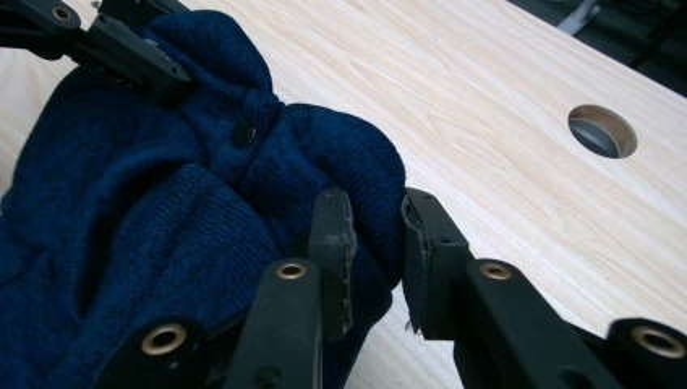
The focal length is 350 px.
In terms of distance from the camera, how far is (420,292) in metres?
0.080

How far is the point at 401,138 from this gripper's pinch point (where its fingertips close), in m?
0.136

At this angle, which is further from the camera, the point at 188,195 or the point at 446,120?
the point at 446,120

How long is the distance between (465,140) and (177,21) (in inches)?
7.32

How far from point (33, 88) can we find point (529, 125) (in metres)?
0.342

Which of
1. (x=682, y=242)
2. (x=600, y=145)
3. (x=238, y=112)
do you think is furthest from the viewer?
(x=600, y=145)

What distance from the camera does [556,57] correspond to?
289 mm

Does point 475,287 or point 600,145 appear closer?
point 475,287

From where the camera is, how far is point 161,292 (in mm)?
93

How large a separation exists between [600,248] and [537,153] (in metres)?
0.072

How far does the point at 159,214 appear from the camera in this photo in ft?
0.320

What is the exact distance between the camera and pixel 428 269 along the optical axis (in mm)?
76

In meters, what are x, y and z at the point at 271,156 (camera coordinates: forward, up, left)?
(0.104, 0.012, 0.021)

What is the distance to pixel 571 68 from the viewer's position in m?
0.284

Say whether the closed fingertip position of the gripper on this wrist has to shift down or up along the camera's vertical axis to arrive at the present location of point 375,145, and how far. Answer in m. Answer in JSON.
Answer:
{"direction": "up", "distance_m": 0.022}

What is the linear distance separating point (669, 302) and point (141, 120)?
28.5 centimetres

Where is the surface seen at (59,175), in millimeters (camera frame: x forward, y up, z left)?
(141, 8, 114)

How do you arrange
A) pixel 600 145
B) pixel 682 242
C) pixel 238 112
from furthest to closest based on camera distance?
pixel 600 145
pixel 682 242
pixel 238 112

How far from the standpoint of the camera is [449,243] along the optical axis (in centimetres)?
7.4

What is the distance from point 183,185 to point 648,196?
281 millimetres

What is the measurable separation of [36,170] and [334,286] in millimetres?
152

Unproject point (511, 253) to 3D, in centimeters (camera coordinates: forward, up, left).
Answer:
(20.4, -3.4, -9.8)

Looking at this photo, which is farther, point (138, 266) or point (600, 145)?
point (600, 145)

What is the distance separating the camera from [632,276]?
204 mm

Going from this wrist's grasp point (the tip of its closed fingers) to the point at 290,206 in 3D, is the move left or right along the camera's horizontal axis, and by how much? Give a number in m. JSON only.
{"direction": "left", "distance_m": 0.023}

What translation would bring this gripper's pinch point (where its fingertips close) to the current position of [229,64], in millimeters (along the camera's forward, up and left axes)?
(4, 52, 47)

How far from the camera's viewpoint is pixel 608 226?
218 mm
